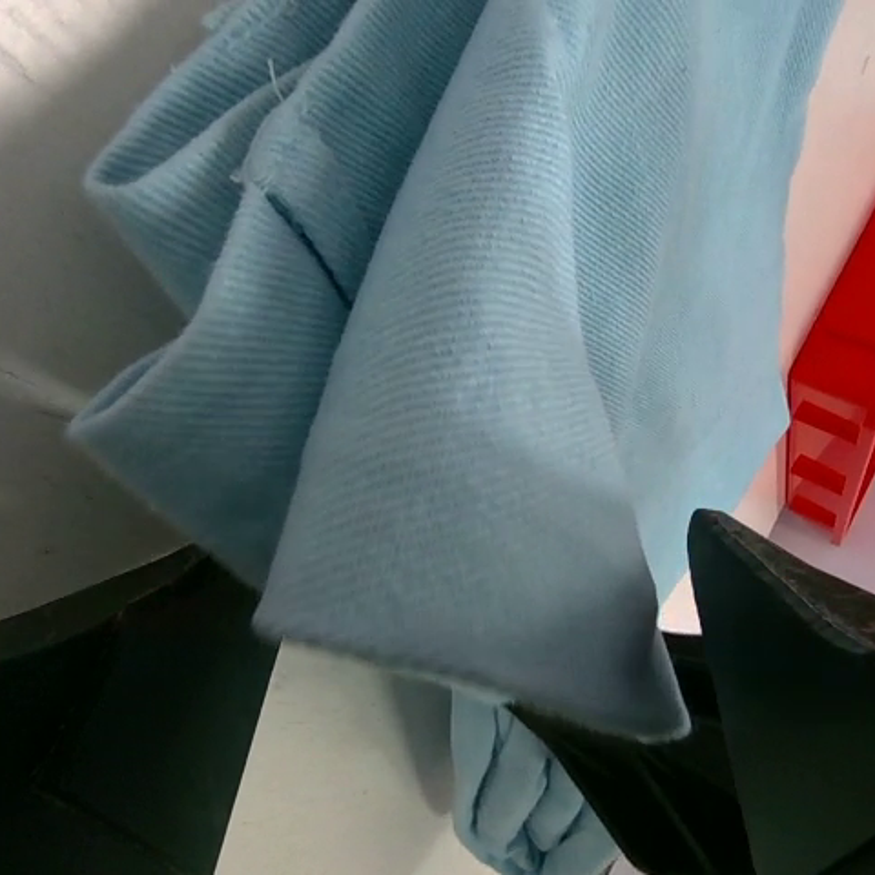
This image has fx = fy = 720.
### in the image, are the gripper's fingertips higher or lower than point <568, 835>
higher

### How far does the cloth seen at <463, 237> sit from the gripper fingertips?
0.071 m

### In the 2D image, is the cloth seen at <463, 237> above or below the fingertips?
above

